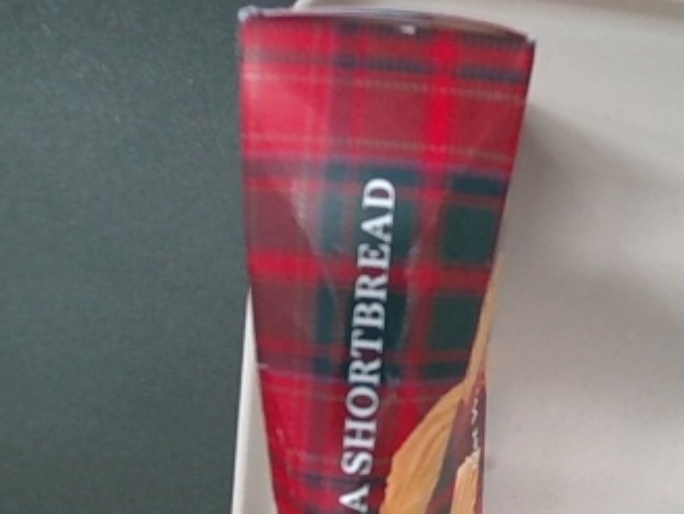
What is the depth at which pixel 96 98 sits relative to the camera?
0.732 ft

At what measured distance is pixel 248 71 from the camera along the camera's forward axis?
0.112 meters

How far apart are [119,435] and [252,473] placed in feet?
0.129

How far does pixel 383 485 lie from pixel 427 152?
4.6cm

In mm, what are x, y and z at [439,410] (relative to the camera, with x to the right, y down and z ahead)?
(14, 22, 113)

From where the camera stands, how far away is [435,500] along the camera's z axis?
11.9cm

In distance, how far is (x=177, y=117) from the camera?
0.221m

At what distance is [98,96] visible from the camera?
0.223 m

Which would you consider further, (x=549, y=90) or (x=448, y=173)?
(x=549, y=90)

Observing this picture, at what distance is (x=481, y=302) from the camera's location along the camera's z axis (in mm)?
113

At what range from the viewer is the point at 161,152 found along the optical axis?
0.730 ft

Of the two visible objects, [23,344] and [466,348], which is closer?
[466,348]

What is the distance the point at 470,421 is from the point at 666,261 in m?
0.106

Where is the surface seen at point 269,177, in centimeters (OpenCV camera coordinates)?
(-0.9, -1.0, 11.1)

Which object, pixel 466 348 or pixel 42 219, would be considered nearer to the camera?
pixel 466 348

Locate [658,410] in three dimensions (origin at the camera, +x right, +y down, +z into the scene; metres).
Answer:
(0.087, 0.042, 0.212)

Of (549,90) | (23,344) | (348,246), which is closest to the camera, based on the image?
(348,246)

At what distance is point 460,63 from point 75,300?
0.502 feet

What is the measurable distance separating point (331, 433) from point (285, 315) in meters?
0.017

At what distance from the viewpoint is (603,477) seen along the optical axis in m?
0.216

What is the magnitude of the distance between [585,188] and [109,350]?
13.7cm

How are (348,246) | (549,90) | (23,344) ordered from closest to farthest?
(348,246) → (549,90) → (23,344)

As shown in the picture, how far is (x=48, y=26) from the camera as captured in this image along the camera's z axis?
222 mm
